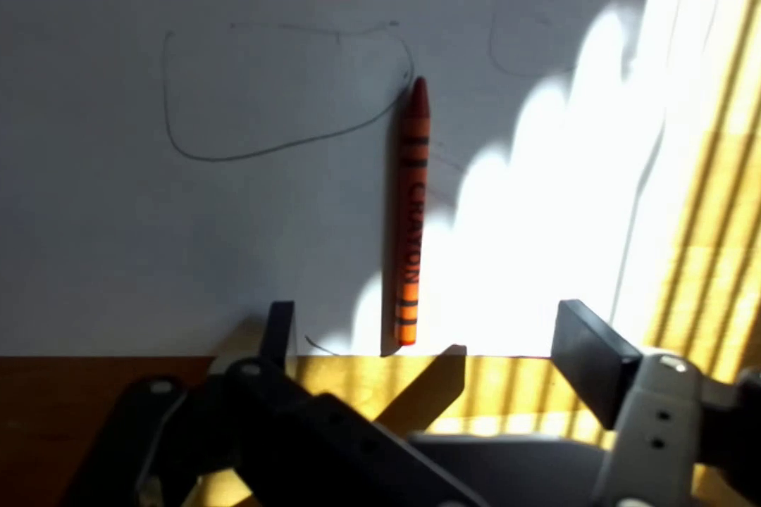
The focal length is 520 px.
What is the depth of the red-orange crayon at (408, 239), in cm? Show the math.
Physical size: about 8.3 cm
Edges: (401, 345), (419, 77)
Apparent size = sqrt((419 - 401)^2 + (345 - 77)^2) = 269 px
Distance = focal length * physical size / apparent size = 520 * 8.3 / 269 = 16.0 cm
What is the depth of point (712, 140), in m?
0.178
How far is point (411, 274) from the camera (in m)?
0.163
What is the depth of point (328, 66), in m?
0.144
